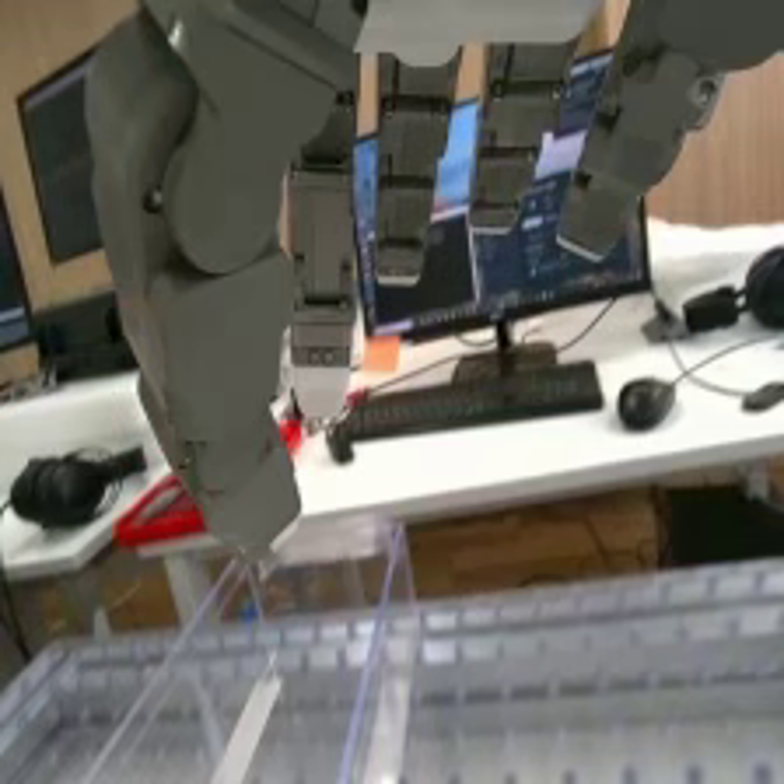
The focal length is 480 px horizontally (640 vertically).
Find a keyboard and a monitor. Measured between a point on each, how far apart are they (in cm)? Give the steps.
Keyboard: pixel (551, 390), depth ~ 76.3 cm
Monitor: pixel (470, 278), depth ~ 92.6 cm
Difference across the image ~ 19.3 cm
Depth difference = 92.6 - 76.3 = 16.3 cm
Total distance = sqrt(difference across the image**2 + depth difference**2) = sqrt(19.3**2 + 16.3**2) = 25.3 cm
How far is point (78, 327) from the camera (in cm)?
107.7
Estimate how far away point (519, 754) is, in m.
0.219
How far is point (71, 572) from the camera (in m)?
0.721
